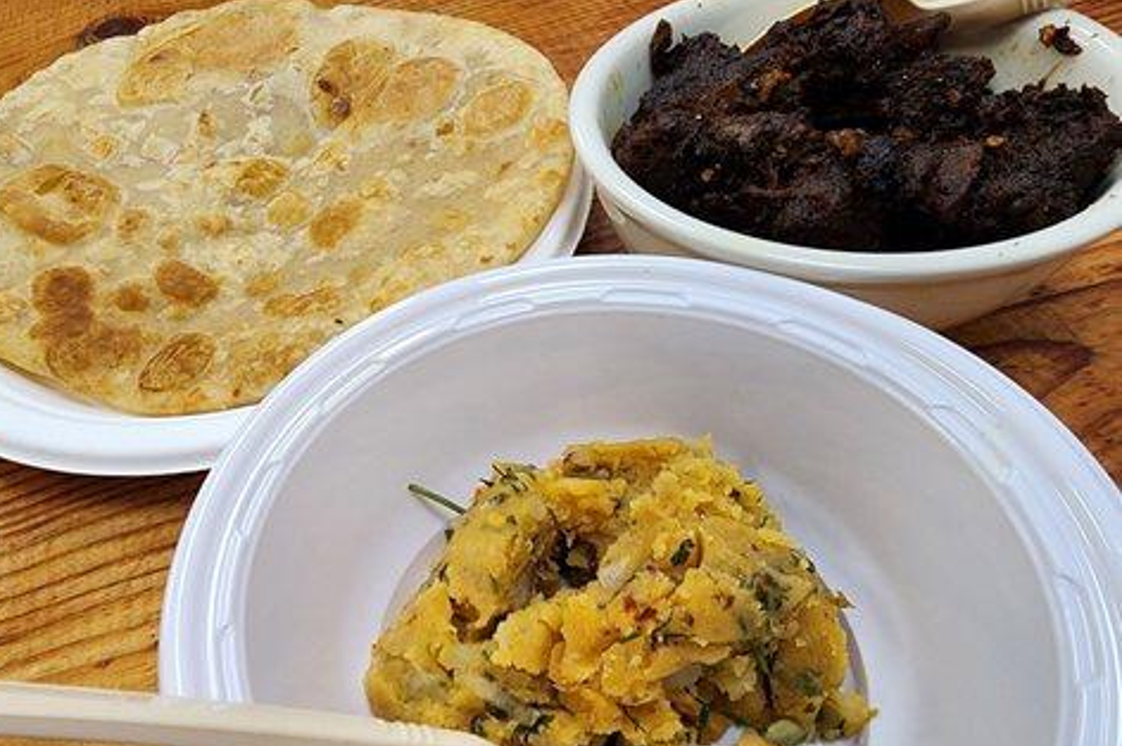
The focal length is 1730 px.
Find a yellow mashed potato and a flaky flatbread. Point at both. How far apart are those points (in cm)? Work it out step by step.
Yellow mashed potato: at (619, 616), depth ≈ 34.7 cm
Flaky flatbread: at (231, 193), depth ≈ 50.8 cm
Offset in the image plane ≈ 14.8 cm
Depth offset = 50.8 - 34.7 = 16.1 cm
Distance = sqrt(offset in the image plane^2 + depth offset^2) = sqrt(14.8^2 + 16.1^2) = 21.9 cm
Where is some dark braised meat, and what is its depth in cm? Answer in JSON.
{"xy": [864, 138], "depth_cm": 43.1}
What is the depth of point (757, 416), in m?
0.410
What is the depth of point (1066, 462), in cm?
35.5
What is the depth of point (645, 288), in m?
0.407
